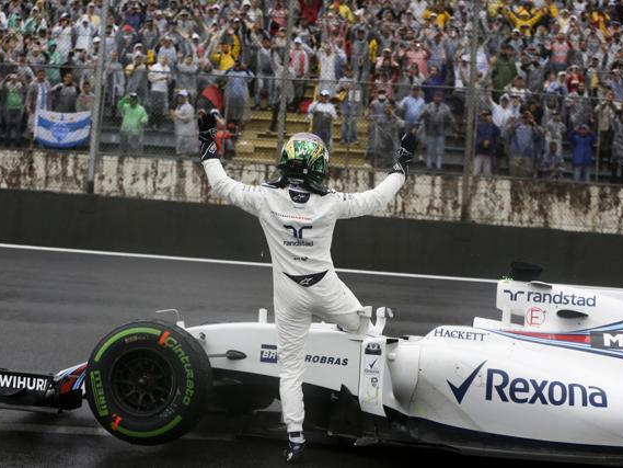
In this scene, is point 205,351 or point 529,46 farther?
point 529,46

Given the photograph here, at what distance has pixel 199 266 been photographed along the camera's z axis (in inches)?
559

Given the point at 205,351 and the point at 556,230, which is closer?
the point at 205,351

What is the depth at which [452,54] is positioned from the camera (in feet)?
50.0

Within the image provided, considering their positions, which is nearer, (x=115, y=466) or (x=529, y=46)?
(x=115, y=466)

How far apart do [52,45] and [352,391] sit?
1046 centimetres

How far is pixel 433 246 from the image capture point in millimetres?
14620

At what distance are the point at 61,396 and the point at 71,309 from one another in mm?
4220

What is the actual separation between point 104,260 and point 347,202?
8.20 m

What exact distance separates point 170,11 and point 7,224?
494 cm

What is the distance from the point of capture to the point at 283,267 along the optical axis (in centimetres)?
654

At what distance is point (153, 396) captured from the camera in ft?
21.4

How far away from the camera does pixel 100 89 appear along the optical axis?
14.9 meters

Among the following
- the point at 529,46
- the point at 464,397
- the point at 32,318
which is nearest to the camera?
the point at 464,397

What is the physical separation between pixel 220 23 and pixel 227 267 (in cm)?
451

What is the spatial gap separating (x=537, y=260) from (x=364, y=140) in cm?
280

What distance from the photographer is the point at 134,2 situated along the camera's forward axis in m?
17.3

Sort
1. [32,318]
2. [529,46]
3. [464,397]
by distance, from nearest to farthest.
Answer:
[464,397] → [32,318] → [529,46]

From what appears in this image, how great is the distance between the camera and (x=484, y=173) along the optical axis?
14875mm

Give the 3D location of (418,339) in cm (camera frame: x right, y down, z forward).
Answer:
(67, 66, 687)

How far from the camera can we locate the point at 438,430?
644 centimetres

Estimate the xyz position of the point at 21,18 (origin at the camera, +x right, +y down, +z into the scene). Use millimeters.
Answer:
(-4260, -3167, 16113)

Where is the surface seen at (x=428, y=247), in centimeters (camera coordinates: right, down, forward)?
(156, 17, 1463)
